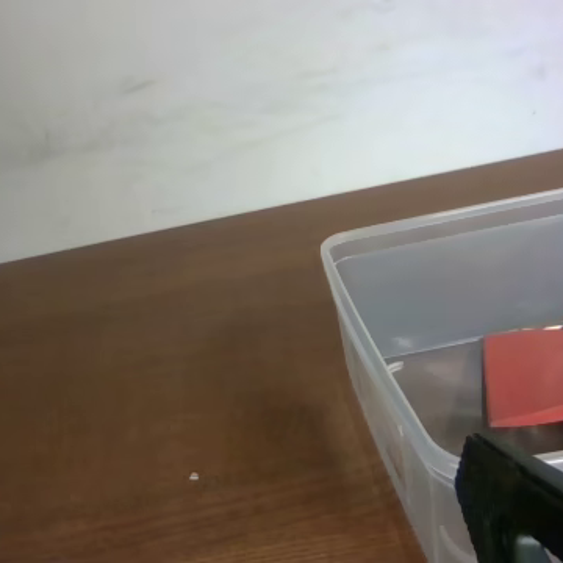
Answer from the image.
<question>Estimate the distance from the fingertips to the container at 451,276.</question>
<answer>Approx. 28.1 cm</answer>
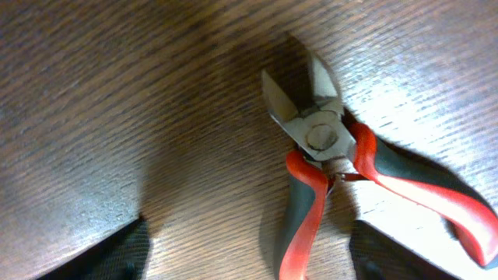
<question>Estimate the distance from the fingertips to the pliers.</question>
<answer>Approx. 5.0 cm</answer>
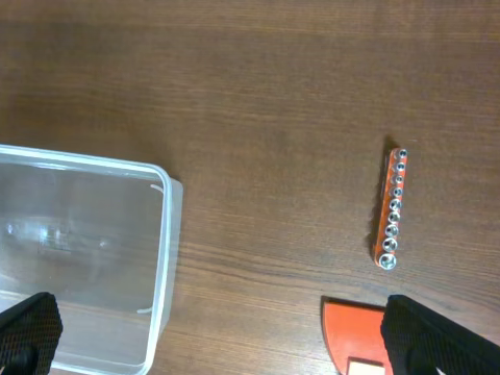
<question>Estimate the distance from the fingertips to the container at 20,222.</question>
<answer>Approx. 39.0 cm</answer>
